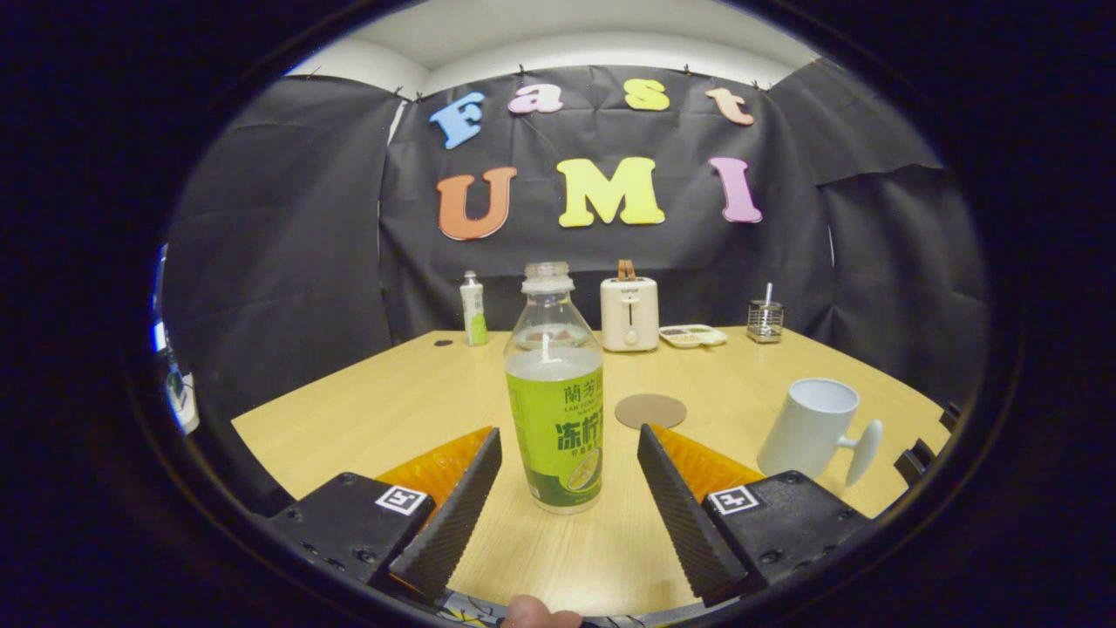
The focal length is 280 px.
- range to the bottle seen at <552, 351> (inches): 5.9
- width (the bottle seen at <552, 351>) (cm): 5.2
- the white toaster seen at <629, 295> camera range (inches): 21.9
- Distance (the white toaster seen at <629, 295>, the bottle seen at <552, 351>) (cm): 43.7
